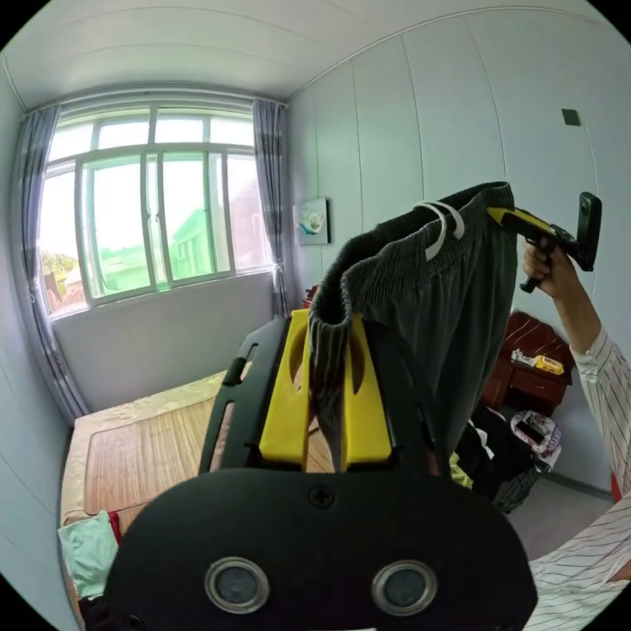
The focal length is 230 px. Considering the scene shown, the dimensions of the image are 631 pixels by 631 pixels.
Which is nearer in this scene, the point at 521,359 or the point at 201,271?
the point at 521,359

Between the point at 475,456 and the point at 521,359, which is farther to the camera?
the point at 521,359

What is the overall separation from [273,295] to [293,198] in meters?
1.271

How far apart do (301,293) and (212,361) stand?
142.5 cm

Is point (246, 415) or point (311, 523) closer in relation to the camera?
point (311, 523)

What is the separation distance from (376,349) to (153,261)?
8.916 feet

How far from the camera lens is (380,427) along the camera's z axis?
67 millimetres

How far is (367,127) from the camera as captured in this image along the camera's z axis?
1626mm

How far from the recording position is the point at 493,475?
784 millimetres

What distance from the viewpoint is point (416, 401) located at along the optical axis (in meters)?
0.073

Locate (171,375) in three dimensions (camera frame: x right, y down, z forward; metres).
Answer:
(-1.604, 0.661, 2.252)

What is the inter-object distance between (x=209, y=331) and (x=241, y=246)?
1099 millimetres

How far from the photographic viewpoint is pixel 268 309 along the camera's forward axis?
2946mm

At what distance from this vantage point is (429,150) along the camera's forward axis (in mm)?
1309

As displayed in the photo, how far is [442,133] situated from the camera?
117.4cm

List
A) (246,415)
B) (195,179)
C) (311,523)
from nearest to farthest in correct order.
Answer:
(311,523) < (246,415) < (195,179)

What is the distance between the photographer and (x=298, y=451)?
61mm

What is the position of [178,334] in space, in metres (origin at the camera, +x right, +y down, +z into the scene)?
(-1.490, 0.200, 2.264)

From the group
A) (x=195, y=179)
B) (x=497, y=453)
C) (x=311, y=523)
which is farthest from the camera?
(x=195, y=179)

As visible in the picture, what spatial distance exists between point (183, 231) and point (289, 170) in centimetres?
150.7

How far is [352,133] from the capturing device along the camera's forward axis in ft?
5.797

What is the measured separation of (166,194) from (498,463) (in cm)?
350.1

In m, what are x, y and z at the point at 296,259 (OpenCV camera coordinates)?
(-0.258, -0.732, 3.000)
